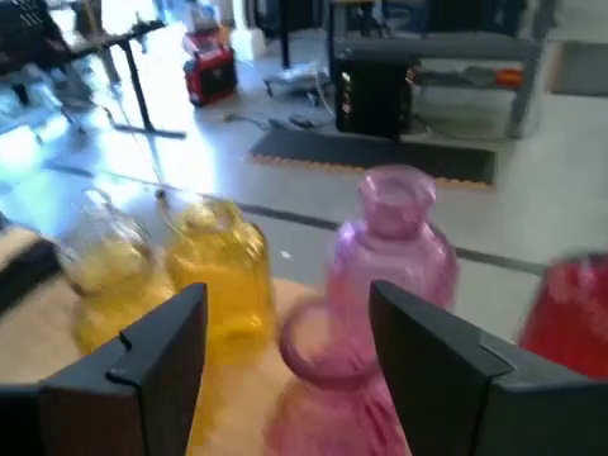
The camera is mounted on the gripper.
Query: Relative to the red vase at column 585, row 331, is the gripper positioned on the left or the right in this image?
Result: left
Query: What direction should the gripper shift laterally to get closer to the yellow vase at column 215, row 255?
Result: left
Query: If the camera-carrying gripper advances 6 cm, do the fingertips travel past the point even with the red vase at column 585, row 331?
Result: yes
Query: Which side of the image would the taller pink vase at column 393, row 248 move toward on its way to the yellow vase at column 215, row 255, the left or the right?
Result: left
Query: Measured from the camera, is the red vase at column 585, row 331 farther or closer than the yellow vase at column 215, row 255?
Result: closer
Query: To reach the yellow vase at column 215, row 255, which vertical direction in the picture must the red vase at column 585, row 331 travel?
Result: up
